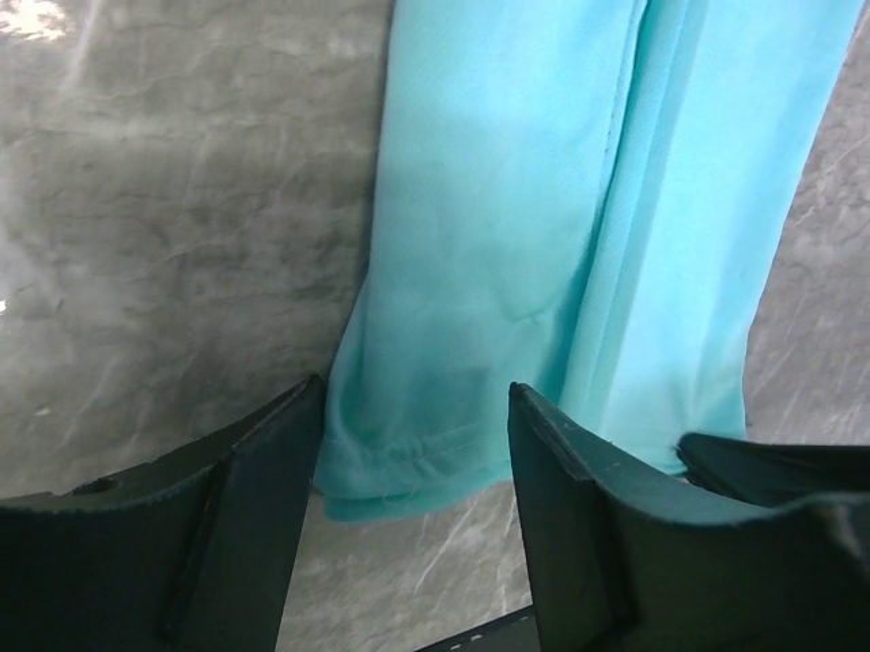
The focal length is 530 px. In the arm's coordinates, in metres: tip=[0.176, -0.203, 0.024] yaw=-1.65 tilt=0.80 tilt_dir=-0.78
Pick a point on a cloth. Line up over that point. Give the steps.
Cloth: pixel (590, 163)
Going straight down, the gripper lands at: (394, 380)
Error right in the image ≈ 0.070 m
Error up in the image ≈ 0.062 m
Image right, in the arm's axes = (cos(yaw), sin(yaw)) = (cos(-1.65), sin(-1.65)) = (-0.079, -0.997)
Image up, in the arm's axes = (-sin(yaw), cos(yaw)) = (0.997, -0.079)
Move = error right × image right + error up × image up = 0.070 × (-0.079, -0.997) + 0.062 × (0.997, -0.079) = (0.056, -0.075) m
Goal = tip + move = (0.176, -0.203) + (0.056, -0.075) = (0.232, -0.278) m
Length of the move = √(0.056² + (-0.075)²) = 0.094 m
Lined up before moving (within 0.02 m)? 0.094 ≥ 0.02, so no
